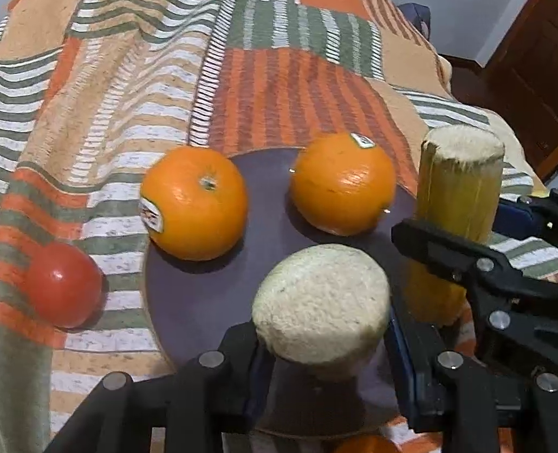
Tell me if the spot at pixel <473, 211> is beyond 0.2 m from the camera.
No
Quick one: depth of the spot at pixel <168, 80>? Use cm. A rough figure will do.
25 cm
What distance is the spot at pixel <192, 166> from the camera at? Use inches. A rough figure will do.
7 in
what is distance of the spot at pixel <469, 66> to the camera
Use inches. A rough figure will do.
70 in
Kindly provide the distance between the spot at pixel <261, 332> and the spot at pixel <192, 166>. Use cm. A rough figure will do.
10 cm
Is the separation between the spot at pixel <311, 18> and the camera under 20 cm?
No
